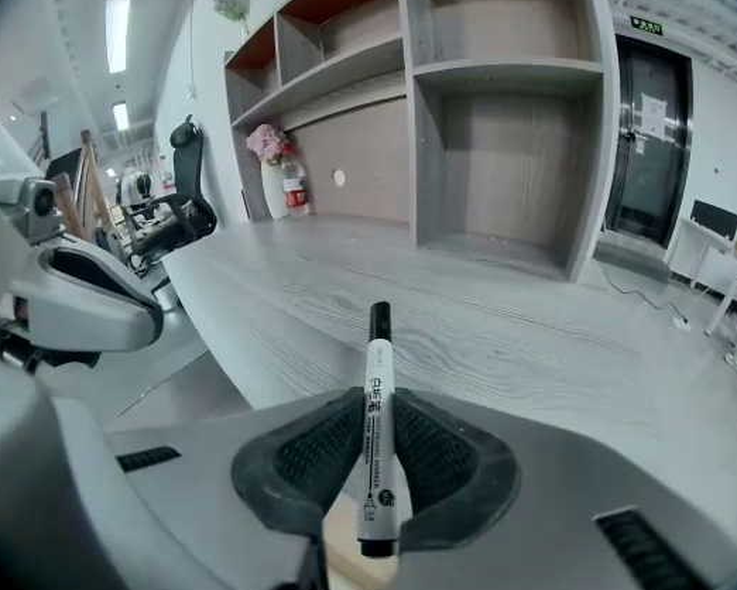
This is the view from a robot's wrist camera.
1. Camera distance of the marker @ 374,417?
104 mm.
2. Camera distance of the spot at 283,260?
360 mm.
3. Camera distance of the spot at 438,110?
287 mm.
